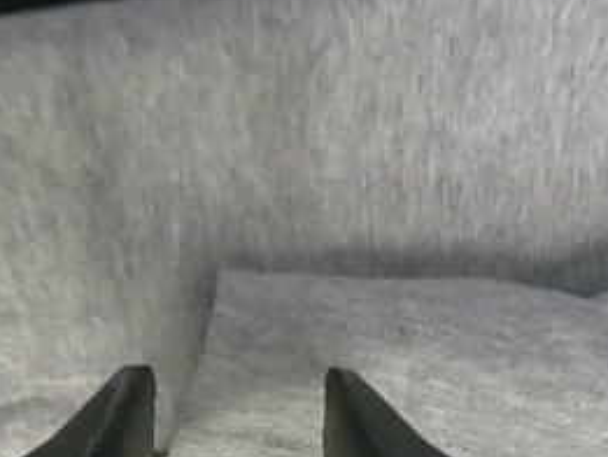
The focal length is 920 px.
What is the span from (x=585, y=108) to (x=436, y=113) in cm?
3.0

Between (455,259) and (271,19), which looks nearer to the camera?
(271,19)

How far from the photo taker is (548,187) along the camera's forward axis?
0.584 feet

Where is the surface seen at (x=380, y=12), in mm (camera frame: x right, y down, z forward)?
(12, -35, 152)

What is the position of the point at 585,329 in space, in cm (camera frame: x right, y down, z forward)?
(5.3, 1.9, 17.5)

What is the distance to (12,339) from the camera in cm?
16.0

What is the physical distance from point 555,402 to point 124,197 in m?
0.088

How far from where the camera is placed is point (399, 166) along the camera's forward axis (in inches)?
6.60

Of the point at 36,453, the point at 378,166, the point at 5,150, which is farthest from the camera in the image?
the point at 378,166

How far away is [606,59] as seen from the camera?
0.561 ft

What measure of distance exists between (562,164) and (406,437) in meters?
0.084

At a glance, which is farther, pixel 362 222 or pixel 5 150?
pixel 362 222

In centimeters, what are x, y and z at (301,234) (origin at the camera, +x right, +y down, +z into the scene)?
(-0.1, 0.1, 16.8)

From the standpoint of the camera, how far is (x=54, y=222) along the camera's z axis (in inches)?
5.97

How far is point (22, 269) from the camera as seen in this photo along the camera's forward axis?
154mm

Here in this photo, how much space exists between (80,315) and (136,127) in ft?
0.122

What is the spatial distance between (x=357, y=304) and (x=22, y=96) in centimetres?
7.1

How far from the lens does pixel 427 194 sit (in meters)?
0.172

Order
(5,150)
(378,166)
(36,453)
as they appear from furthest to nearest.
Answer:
1. (378,166)
2. (5,150)
3. (36,453)

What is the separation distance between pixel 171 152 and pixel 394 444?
0.068 m

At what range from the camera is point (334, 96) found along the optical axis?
157mm

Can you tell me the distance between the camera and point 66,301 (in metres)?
0.159
